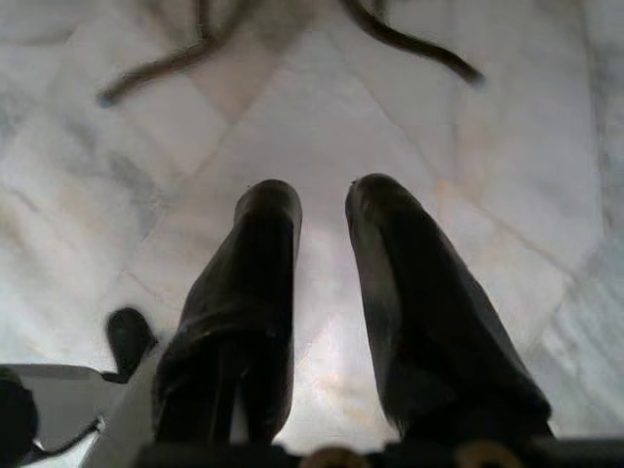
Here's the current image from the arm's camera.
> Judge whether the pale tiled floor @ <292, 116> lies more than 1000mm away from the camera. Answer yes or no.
no
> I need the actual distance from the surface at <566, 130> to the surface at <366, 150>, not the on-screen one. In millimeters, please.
~423mm
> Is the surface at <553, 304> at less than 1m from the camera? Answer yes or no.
yes
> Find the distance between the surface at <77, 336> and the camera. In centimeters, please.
About 65.2cm from the camera.
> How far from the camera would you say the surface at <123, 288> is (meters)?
That's 0.658m.
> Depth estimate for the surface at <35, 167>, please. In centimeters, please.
Close to 66.1cm.
